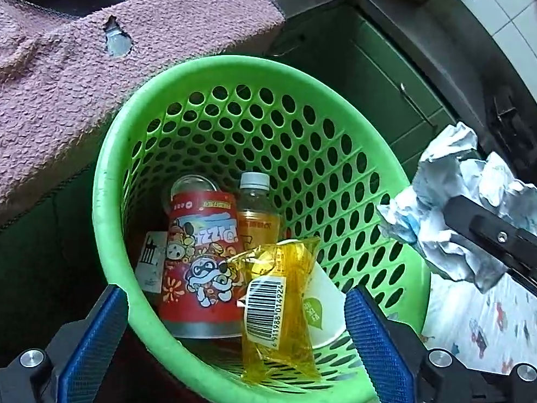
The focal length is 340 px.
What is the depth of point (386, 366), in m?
0.080
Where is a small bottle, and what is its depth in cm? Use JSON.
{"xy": [259, 221], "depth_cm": 32.1}
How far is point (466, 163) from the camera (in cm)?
15.5
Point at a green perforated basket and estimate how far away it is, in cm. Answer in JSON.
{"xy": [220, 118], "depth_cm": 29.8}
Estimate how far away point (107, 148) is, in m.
0.172
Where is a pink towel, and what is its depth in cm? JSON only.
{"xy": [30, 86], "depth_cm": 18.9}
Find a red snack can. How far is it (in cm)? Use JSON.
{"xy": [202, 292], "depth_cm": 24.3}
